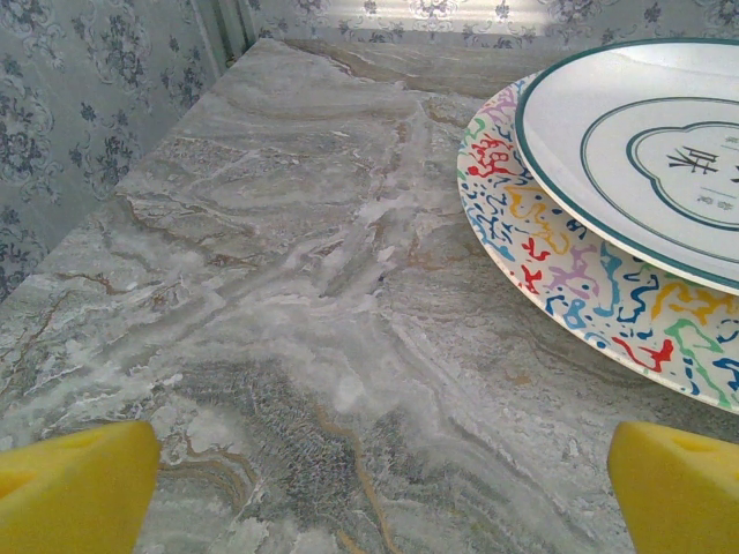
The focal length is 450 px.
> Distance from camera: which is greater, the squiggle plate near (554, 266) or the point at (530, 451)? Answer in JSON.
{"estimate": "squiggle plate near (554, 266)"}
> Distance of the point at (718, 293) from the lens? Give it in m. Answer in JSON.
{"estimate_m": 0.177}
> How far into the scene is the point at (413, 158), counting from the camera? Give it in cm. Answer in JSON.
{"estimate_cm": 27.3}
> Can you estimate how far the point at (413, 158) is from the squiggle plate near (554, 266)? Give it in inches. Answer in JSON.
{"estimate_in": 4.7}
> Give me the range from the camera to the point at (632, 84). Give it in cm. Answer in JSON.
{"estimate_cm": 25.9}
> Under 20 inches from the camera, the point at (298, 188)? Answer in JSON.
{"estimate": true}
